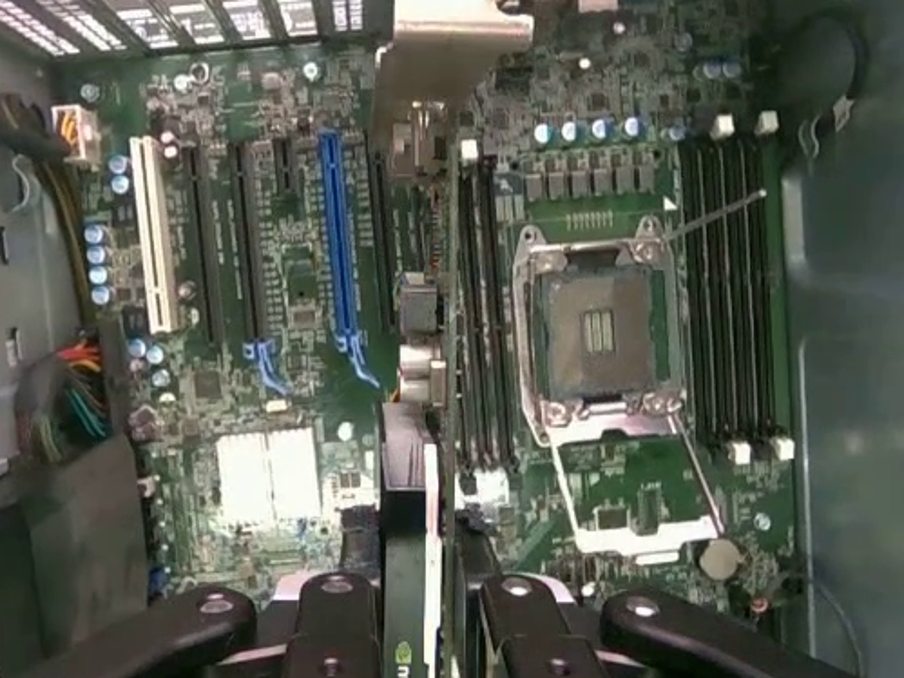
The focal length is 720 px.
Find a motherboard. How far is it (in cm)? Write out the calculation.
Position in the image: (267, 261)
Edge pixels: (119, 322), (781, 279)
Size in pixels = sqrt((781 - 119)^2 + (322 - 279)^2) = 663 px
Real size: about 30.7 cm
Depth = focal length * real size / size in pixels = 720 * 30.7 / 663 = 33.3 cm
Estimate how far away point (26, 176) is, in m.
0.279
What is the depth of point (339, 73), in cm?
32.4
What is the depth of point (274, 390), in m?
0.331
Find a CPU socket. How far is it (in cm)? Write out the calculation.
Position in the image: (596, 321)
Edge pixels: (590, 242), (605, 432)
Size in pixels = sqrt((605 - 590)^2 + (432 - 242)^2) = 191 px
Real size: about 8.7 cm
Depth = focal length * real size / size in pixels = 720 * 8.7 / 191 = 32.8 cm
